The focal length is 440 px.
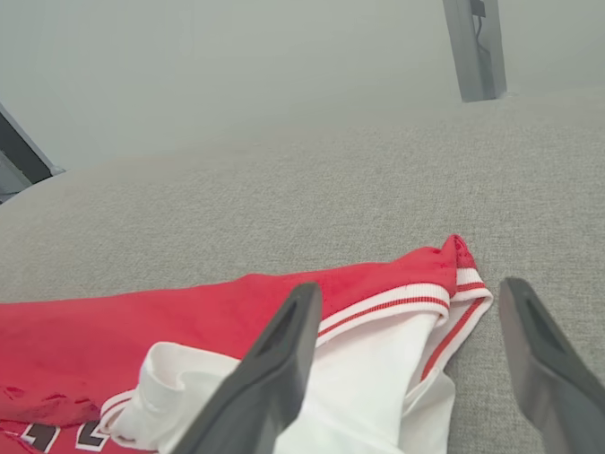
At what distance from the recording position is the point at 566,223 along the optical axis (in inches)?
8.26

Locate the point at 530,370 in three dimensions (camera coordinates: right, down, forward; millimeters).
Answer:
(42, 27, 75)

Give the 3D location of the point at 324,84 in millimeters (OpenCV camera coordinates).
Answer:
(36, -229, 716)

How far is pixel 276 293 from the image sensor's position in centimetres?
25.0

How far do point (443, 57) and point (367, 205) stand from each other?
42.5 centimetres

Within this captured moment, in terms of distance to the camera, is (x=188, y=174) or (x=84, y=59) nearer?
(x=188, y=174)

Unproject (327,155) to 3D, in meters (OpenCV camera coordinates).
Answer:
(0.021, -0.060, 0.372)

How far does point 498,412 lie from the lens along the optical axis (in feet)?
0.520

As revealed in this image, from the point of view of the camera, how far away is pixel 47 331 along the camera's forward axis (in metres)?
0.300

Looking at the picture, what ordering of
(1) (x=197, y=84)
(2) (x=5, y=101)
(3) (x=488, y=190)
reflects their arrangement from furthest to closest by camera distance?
(2) (x=5, y=101) → (1) (x=197, y=84) → (3) (x=488, y=190)

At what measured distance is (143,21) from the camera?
2.542ft

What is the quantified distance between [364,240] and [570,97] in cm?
21.2

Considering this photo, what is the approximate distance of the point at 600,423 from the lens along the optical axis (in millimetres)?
59

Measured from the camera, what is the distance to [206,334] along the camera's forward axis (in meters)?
0.247

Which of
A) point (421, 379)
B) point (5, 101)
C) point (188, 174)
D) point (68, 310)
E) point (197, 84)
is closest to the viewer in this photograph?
point (421, 379)

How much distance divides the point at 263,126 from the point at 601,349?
2.410 ft

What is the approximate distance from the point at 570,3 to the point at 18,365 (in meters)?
0.645

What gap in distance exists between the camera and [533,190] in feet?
0.784

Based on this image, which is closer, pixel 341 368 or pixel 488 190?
pixel 341 368

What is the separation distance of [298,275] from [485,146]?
162 millimetres

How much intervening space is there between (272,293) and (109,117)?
0.855m

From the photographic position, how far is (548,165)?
0.826ft

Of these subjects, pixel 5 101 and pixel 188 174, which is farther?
pixel 5 101
